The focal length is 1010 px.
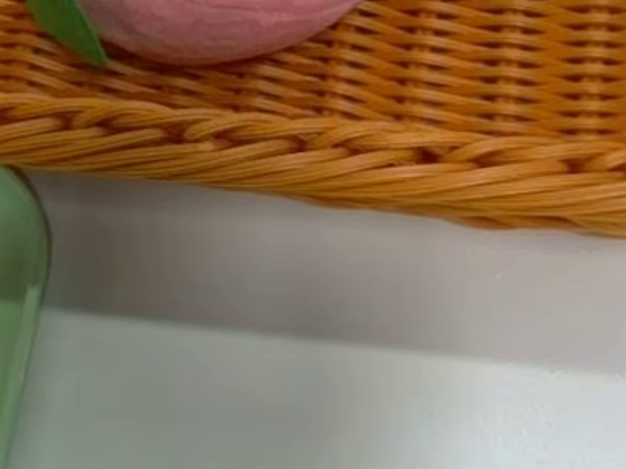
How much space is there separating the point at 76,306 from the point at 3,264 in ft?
0.085

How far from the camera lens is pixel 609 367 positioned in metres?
0.287

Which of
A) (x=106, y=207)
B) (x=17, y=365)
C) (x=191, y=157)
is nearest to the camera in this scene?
(x=191, y=157)

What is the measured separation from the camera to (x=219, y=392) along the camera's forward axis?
28.0 centimetres

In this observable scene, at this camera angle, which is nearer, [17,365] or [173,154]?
[173,154]

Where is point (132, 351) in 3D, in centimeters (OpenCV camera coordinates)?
(-5.2, 3.4, 28.4)

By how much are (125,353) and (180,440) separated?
0.030 metres

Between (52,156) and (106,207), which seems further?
(106,207)

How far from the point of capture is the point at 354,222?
0.301 m

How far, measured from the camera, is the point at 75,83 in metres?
0.301

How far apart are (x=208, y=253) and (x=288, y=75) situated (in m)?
0.057

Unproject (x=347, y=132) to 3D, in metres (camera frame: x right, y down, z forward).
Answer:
(0.006, -0.020, 0.210)

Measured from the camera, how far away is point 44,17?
0.869 ft

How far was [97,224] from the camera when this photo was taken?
0.299 m

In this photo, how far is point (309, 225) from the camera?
300 millimetres

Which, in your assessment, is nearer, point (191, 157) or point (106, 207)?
point (191, 157)

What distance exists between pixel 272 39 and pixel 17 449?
0.131m

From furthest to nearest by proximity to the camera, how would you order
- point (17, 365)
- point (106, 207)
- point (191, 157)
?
1. point (106, 207)
2. point (17, 365)
3. point (191, 157)

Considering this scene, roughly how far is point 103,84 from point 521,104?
0.397 ft

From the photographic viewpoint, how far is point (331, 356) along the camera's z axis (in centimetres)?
28.5

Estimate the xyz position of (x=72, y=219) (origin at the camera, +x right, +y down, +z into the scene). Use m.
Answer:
(-0.073, -0.005, 0.299)

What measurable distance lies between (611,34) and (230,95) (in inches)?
4.34

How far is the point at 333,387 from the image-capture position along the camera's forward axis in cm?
28.2
